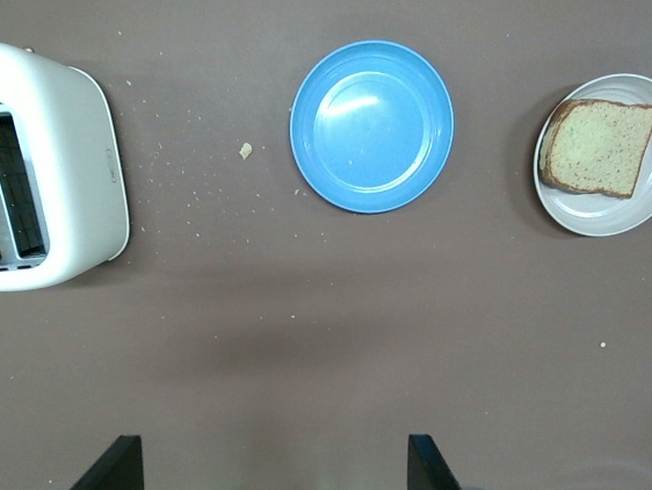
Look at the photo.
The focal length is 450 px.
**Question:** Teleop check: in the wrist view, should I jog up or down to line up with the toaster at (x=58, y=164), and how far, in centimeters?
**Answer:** 14.1 centimetres up

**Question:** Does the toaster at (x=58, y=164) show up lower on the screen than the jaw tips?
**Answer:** No

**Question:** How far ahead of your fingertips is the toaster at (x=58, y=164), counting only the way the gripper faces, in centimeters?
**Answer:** 25.6 centimetres

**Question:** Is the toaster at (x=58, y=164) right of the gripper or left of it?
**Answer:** Left

